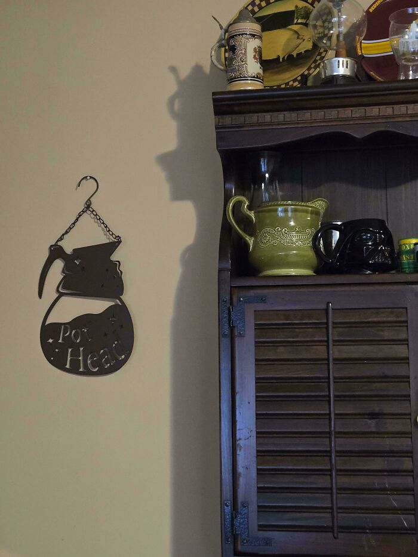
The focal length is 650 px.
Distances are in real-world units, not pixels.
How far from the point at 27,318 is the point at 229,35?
3.13ft

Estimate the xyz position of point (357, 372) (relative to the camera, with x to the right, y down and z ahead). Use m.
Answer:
(0.32, 0.20, 1.39)

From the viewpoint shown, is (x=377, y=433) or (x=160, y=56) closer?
(x=377, y=433)

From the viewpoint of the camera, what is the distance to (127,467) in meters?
1.75

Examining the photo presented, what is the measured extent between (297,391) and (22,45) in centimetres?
132

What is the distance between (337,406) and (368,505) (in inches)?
8.4

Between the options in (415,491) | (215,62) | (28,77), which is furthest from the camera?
(28,77)

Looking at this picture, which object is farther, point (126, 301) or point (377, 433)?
point (126, 301)

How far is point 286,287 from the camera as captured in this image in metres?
1.43

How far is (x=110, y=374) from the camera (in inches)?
70.2

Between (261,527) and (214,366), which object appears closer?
(261,527)

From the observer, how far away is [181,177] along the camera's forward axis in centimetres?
181

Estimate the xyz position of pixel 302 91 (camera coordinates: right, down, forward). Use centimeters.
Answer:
(20, -41, 141)

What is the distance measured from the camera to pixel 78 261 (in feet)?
6.01

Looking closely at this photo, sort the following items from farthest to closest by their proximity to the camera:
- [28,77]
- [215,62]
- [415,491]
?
[28,77] > [215,62] > [415,491]

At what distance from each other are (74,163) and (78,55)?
32 cm

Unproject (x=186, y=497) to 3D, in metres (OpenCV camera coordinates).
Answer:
(-0.06, 0.58, 1.71)

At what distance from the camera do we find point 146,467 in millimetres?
1734

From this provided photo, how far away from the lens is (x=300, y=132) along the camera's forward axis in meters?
1.45

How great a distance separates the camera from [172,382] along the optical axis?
1.75 m

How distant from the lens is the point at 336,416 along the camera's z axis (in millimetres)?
1390

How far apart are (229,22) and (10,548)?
1.51 m

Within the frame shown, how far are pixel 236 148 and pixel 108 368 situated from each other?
713mm
